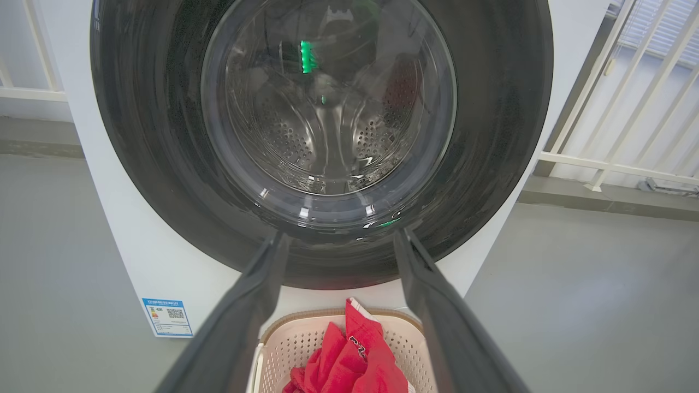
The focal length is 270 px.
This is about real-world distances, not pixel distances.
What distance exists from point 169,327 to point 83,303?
17.8 centimetres

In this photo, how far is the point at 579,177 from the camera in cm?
99.2

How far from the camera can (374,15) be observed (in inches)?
10.27

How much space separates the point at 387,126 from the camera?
328mm

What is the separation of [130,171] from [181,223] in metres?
0.078

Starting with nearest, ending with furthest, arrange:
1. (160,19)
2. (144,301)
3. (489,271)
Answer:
(160,19), (144,301), (489,271)

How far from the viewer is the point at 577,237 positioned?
93.0cm

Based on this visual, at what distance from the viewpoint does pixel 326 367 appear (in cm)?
35.6

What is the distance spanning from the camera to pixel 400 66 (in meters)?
0.290

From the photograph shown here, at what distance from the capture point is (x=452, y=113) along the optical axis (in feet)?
0.974

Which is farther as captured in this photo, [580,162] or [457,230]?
[580,162]

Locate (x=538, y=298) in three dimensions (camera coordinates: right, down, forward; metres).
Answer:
(0.497, 0.282, 0.681)

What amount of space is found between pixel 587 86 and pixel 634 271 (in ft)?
2.022

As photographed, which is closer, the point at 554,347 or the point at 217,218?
the point at 217,218

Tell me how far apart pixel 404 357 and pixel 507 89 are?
1.365ft

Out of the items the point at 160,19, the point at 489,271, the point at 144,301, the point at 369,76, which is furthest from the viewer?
the point at 489,271

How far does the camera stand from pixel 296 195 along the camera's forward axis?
36.2 centimetres

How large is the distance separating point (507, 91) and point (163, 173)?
1.218 feet

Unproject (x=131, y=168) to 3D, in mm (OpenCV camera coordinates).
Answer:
(-225, -22, 271)

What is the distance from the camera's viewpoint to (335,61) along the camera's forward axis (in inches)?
11.46

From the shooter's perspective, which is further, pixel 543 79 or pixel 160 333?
pixel 160 333

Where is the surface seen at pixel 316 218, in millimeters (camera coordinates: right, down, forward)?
(-43, 39, 362)

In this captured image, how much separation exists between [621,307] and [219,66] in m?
1.077
